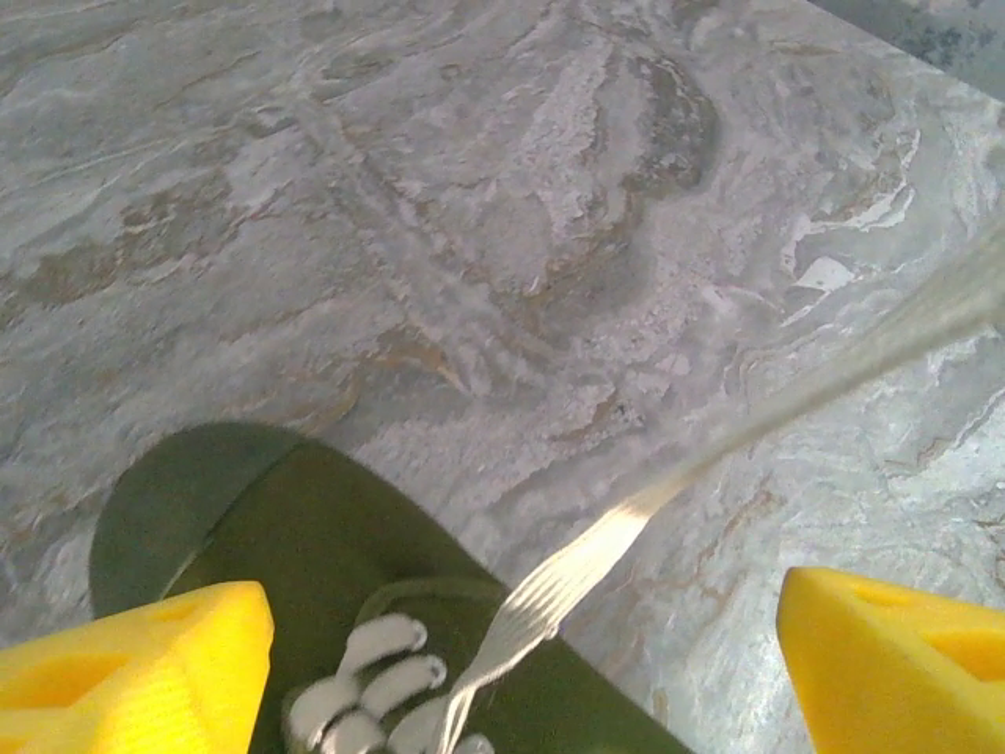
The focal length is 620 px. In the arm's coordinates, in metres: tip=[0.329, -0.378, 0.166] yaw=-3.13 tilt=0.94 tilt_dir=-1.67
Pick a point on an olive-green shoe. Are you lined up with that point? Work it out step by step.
Olive-green shoe: pixel (382, 605)
Where the gripper would land, going straight down: (469, 650)
Gap right in the image ≈ -0.025 m
Gap up in the image ≈ 0.011 m
Image right, in the arm's axes = (cos(yaw), sin(yaw)) = (cos(-3.13), sin(-3.13)) = (-1.000, -0.012)
Image up, in the arm's axes = (-sin(yaw), cos(yaw)) = (0.012, -1.000)
Move = gap right · image right + gap up · image up = -0.025 · (-1.000, -0.012) + 0.011 · (0.012, -1.000) = (0.025, -0.011) m
New position = tip + move = (0.329, -0.378) + (0.025, -0.011) = (0.354, -0.389) m
Length of the move = √(0.025² + (-0.011)²) = 0.027 m
Lined up (within 0.02 m)? 0.027 ≥ 0.02, so no
